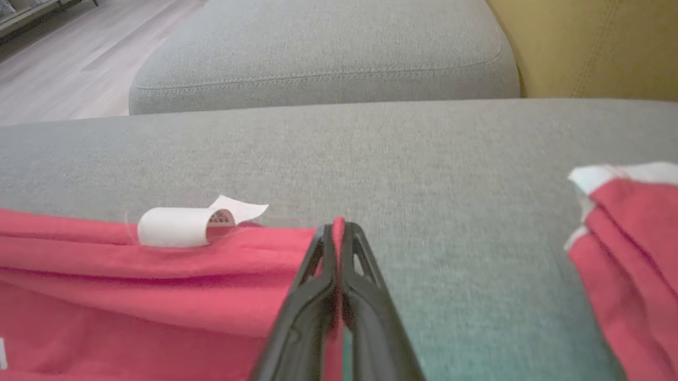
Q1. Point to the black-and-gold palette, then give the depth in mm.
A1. No black-and-gold palette in this image.

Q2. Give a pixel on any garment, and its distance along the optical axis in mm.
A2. (103, 276), 145 mm

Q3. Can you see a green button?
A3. Nope.

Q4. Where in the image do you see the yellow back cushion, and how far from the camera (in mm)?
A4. (632, 13), 298 mm

